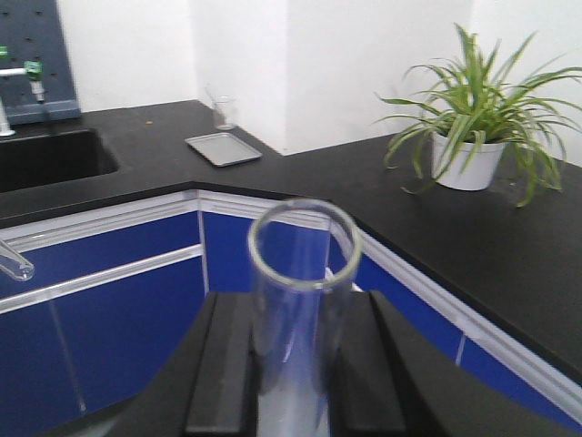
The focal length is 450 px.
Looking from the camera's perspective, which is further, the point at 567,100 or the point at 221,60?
the point at 221,60

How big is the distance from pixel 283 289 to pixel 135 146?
1.334 meters

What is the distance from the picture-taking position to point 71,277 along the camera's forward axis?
107.6 centimetres

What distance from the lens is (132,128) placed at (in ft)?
4.760

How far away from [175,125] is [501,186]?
1.007 metres

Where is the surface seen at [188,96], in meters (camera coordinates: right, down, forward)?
(-0.404, -0.423, 1.776)

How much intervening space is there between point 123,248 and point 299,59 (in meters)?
0.661

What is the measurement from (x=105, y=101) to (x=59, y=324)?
0.858 m

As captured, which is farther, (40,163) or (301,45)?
(40,163)

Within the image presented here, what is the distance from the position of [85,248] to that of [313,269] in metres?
1.078

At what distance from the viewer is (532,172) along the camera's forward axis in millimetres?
1048

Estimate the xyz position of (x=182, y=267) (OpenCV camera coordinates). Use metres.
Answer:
(-0.292, 0.171, 1.207)

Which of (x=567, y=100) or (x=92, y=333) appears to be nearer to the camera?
(x=92, y=333)

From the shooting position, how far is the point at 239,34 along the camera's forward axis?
1.340 metres

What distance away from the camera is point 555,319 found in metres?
0.698

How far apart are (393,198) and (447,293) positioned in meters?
0.309

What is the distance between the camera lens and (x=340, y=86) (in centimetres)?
128.4

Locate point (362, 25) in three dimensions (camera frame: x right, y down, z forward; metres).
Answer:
(0.198, -0.491, 1.240)

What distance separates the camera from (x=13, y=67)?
141.4cm

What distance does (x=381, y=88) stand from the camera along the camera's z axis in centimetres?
137.0

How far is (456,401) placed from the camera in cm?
7.4

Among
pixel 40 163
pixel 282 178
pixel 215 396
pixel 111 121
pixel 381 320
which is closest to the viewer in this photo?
pixel 215 396

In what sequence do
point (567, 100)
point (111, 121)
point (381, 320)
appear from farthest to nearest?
1. point (111, 121)
2. point (567, 100)
3. point (381, 320)
